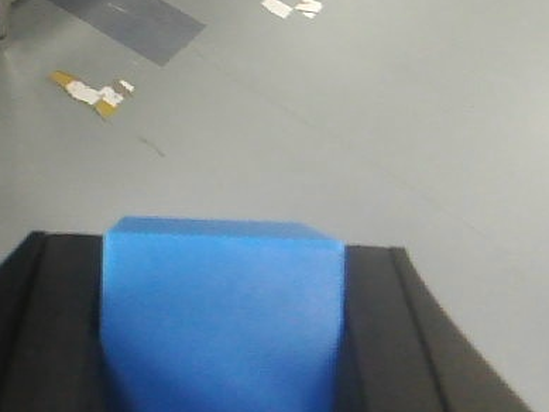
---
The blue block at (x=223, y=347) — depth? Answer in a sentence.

The range from the camera to the blue block at (x=223, y=347) is 0.13 m.

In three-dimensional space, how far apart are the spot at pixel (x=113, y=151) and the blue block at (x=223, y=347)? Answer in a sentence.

The spot at pixel (x=113, y=151) and the blue block at (x=223, y=347) sit about 1.15 m from each other.

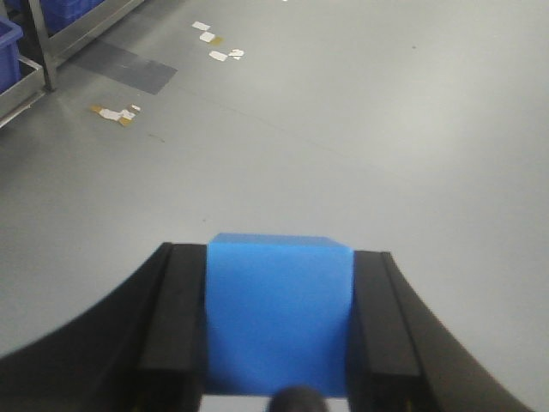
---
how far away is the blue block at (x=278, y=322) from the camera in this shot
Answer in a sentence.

The camera sees the blue block at (x=278, y=322) at a depth of 0.11 m.

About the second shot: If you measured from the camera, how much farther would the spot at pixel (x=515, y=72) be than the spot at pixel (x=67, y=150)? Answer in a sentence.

Behind the spot at pixel (x=67, y=150), at a greater camera distance, sits the spot at pixel (x=515, y=72), by 0.69 m.

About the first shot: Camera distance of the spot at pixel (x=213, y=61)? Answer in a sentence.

Along the camera's viewing axis, the spot at pixel (x=213, y=61) is 1.42 m out.

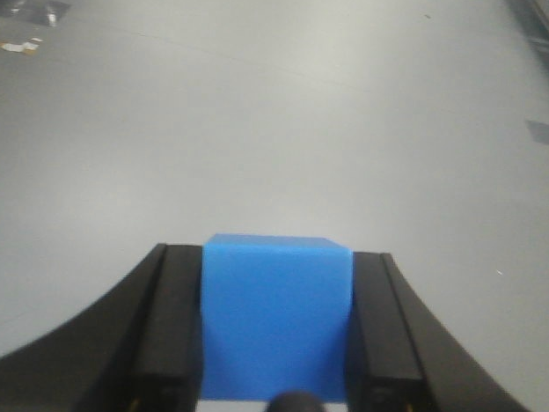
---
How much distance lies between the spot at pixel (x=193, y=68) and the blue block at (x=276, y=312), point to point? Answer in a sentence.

The estimated distance from the blue block at (x=276, y=312) to the spot at pixel (x=193, y=68) is 1.58 m.

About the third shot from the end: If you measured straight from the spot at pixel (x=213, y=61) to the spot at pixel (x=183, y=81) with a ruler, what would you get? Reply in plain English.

Straight-line distance, the spot at pixel (x=213, y=61) to the spot at pixel (x=183, y=81): 0.09 m.

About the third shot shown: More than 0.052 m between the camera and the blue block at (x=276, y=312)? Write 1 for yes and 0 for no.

1

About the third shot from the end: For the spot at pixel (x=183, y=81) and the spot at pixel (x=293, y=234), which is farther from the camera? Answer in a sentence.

For the spot at pixel (x=183, y=81) versus the spot at pixel (x=293, y=234), the deeper object is the spot at pixel (x=183, y=81).

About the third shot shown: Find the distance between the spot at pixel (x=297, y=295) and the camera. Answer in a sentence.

The z-distance from the camera to the spot at pixel (x=297, y=295) is 0.11 m.

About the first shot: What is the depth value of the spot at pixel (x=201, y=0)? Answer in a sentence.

The spot at pixel (x=201, y=0) lies at roughly 1.51 m from the camera.

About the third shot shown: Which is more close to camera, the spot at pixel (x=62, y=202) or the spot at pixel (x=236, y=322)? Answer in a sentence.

Of the spot at pixel (x=62, y=202) and the spot at pixel (x=236, y=322), nearest the camera position is the spot at pixel (x=236, y=322).

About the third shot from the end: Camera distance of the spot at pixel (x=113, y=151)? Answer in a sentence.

The range from the camera to the spot at pixel (x=113, y=151) is 1.23 m.

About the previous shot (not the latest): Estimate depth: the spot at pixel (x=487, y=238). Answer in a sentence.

Along the camera's viewing axis, the spot at pixel (x=487, y=238) is 1.31 m out.

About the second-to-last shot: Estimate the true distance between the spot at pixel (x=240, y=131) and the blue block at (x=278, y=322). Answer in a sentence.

The Euclidean distance from the spot at pixel (x=240, y=131) to the blue block at (x=278, y=322) measures 1.33 m.

